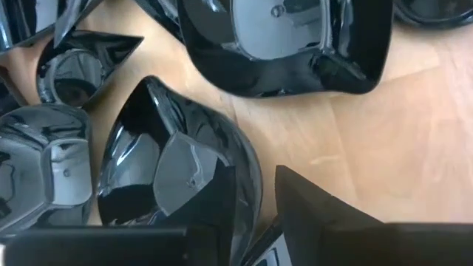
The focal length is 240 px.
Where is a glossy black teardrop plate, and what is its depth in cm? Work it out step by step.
Position in the image: (77, 65)
Endpoints: (83, 105), (92, 31)
Size in pixels = √((92 − 83)² + (105 − 31)²) = 75 px
Physical size ≈ 4.5 cm
Distance = focal length × physical size / size in pixels = 240 × 4.5 / 75 = 14.4 cm
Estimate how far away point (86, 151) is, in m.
0.15
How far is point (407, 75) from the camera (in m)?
0.10
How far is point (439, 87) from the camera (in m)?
0.10
